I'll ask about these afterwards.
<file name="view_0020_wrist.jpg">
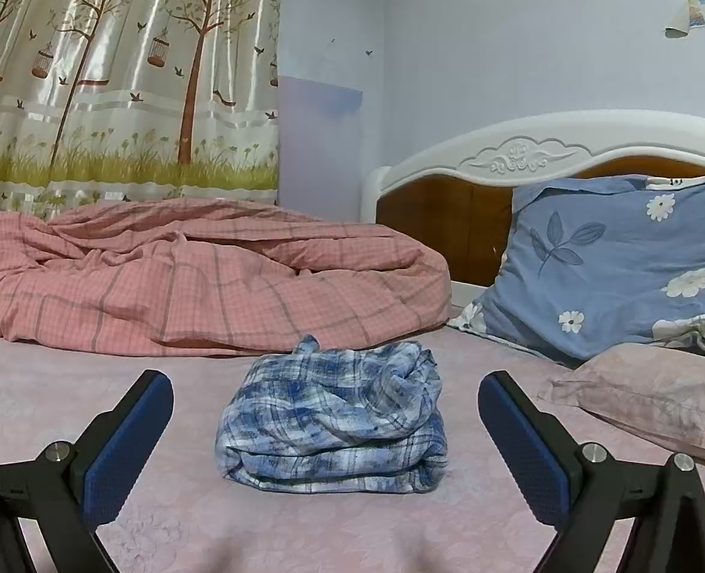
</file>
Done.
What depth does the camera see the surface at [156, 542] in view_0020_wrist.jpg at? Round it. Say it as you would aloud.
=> Eighteen centimetres.
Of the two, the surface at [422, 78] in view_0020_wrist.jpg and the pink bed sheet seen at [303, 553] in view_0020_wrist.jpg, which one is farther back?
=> The surface at [422, 78] in view_0020_wrist.jpg.
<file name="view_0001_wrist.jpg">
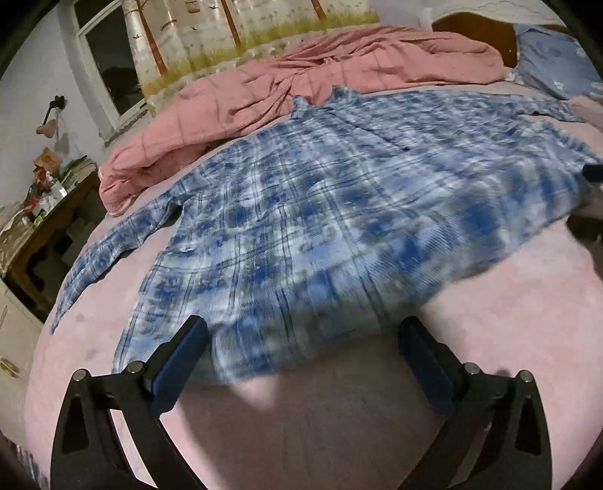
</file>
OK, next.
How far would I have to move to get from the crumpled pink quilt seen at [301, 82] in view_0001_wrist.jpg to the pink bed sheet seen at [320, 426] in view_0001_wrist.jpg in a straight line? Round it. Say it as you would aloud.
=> Seventy-seven centimetres.
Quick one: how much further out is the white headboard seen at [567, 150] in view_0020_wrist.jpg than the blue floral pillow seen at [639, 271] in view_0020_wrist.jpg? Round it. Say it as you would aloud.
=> Twenty-four centimetres.
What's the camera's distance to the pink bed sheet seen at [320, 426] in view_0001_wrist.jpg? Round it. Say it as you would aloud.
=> Eight centimetres.
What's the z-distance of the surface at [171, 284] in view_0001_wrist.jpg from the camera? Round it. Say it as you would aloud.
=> Seventeen centimetres.
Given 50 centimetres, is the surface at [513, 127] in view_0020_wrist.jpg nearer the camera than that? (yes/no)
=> No.
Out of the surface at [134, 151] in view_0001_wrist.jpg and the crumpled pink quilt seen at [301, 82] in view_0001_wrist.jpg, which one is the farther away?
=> The crumpled pink quilt seen at [301, 82] in view_0001_wrist.jpg.
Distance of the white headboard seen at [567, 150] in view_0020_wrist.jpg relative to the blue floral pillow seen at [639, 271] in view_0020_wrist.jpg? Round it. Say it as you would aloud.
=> Thirty-eight centimetres.
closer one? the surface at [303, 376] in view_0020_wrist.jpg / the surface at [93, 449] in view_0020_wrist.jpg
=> The surface at [93, 449] in view_0020_wrist.jpg.
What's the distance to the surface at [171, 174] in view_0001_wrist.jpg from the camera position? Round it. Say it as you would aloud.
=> Fifty-nine centimetres.
